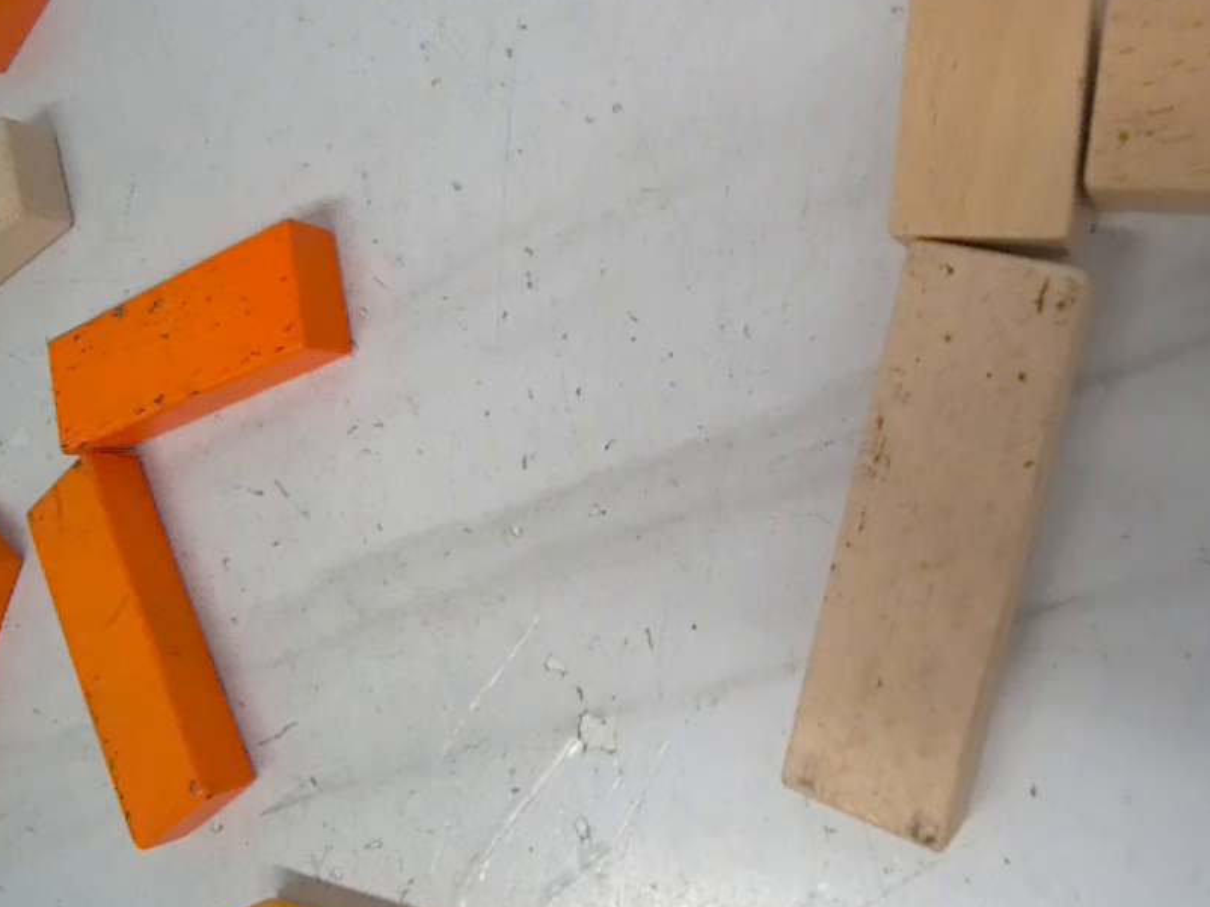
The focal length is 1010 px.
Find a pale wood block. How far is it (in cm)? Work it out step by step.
Location: (987, 316)
Edge pixels: (868, 821), (1006, 253)
Size in pixels = sqrt((1006 - 868)^2 + (821 - 253)^2) = 585 px
Real size ≈ 8.8 cm
Distance from the camera = focal length * real size / size in pixels = 1010 * 8.8 / 585 = 15.2 cm
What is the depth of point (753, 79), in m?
0.196
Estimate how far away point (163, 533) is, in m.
0.259
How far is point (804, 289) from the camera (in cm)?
19.0
